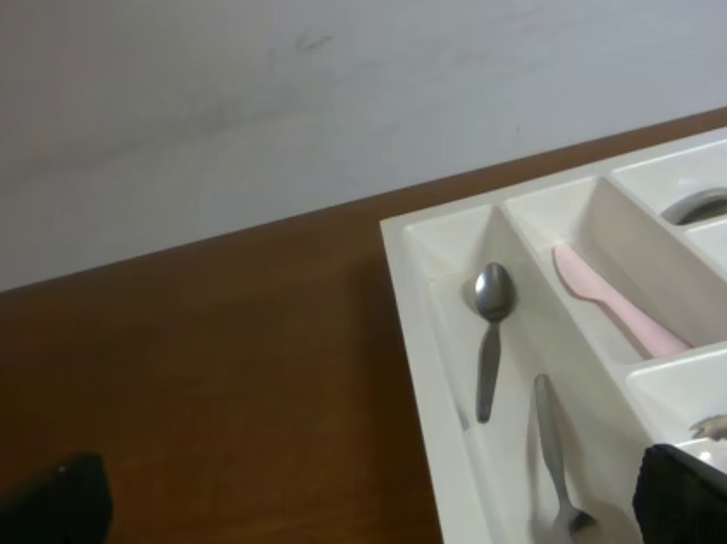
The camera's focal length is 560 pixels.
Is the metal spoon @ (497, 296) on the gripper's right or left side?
My answer: right.
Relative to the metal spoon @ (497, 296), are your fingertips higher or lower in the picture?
In the picture, the fingertips appear lower than the metal spoon @ (497, 296).
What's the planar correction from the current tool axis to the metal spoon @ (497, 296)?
Move the gripper 8.3 centimetres to the right and 10.8 centimetres down.
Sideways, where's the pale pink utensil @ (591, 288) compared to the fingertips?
It comes to 14.5 centimetres to the right.
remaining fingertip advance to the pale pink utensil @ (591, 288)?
About 26.5 centimetres, forward only.
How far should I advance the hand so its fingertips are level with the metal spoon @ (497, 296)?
About 27.0 centimetres.
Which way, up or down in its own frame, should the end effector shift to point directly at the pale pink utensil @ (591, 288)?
Go down.
